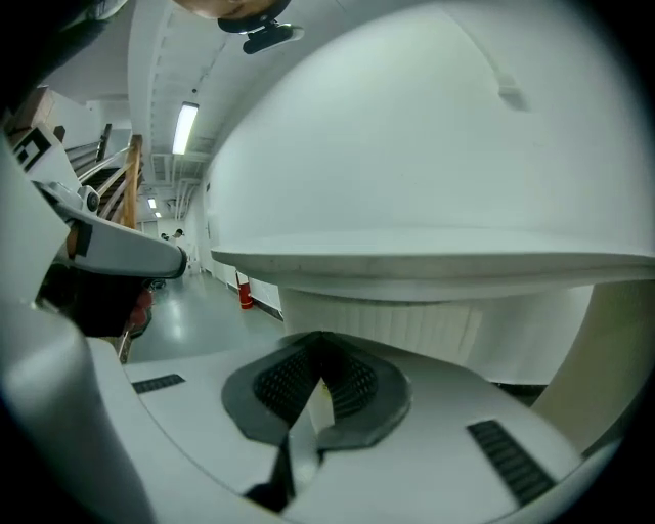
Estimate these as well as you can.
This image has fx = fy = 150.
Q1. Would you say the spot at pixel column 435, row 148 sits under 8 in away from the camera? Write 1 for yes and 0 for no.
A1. 0

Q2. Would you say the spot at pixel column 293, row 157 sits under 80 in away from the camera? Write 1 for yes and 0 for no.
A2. 1

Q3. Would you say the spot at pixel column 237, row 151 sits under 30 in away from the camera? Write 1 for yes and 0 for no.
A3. 0

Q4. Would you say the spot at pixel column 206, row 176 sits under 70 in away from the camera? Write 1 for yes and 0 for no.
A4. 0

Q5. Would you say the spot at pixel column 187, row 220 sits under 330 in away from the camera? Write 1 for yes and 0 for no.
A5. 1

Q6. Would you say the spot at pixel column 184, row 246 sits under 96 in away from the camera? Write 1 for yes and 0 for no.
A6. 0

